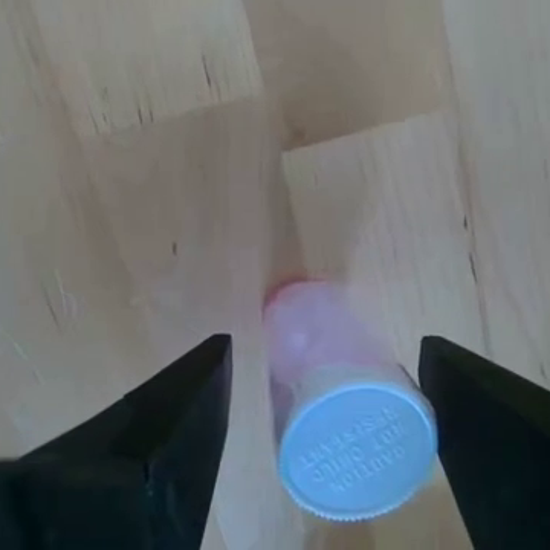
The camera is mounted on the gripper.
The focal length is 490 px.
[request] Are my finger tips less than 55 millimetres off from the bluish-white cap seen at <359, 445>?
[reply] yes
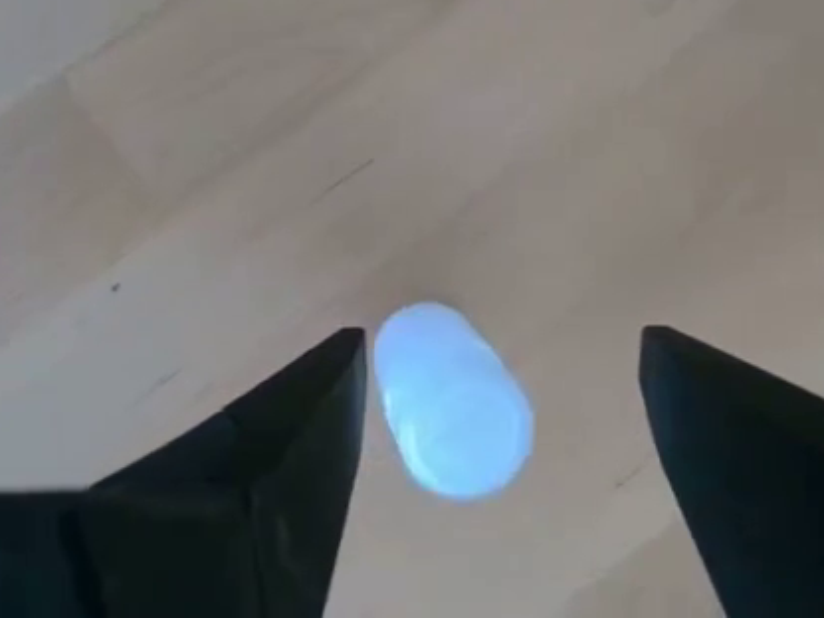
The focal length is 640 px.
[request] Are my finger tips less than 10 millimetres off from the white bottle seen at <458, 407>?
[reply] no
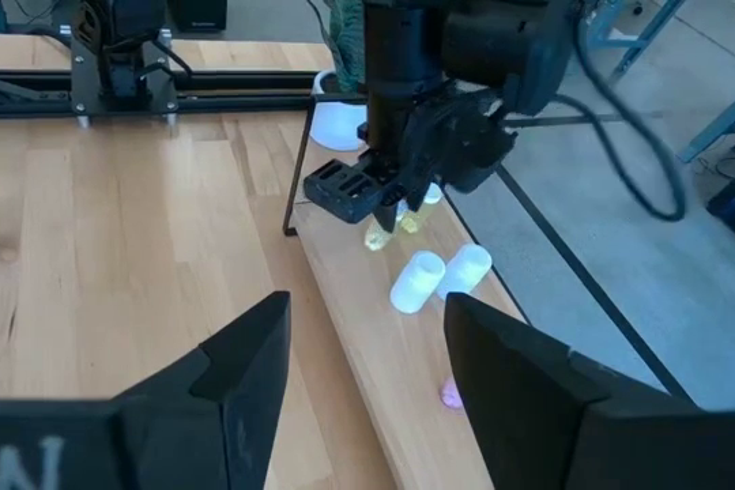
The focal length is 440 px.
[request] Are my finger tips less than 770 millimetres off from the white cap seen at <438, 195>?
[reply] yes
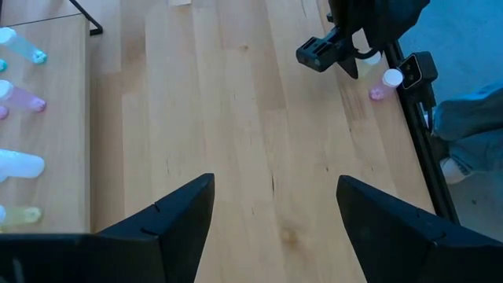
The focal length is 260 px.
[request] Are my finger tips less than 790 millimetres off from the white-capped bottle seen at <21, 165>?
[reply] yes
